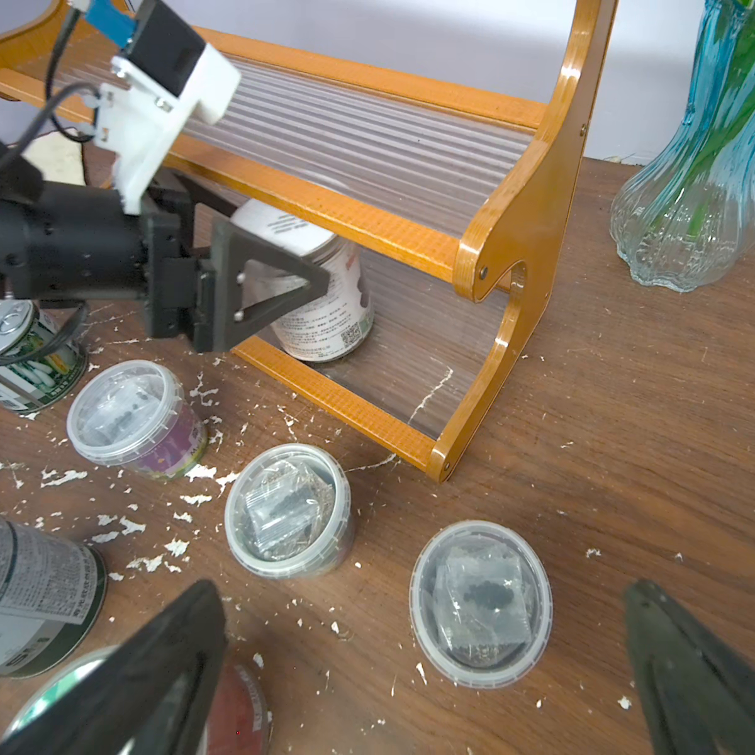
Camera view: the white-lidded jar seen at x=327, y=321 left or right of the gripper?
left
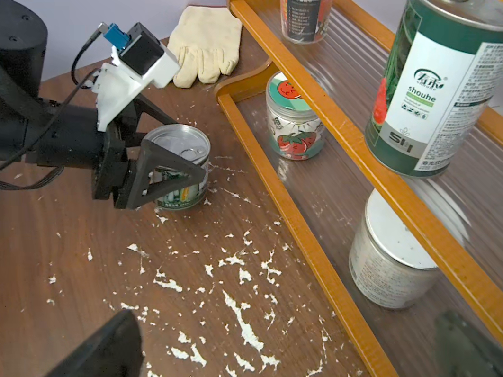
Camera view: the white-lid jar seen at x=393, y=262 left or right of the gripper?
right
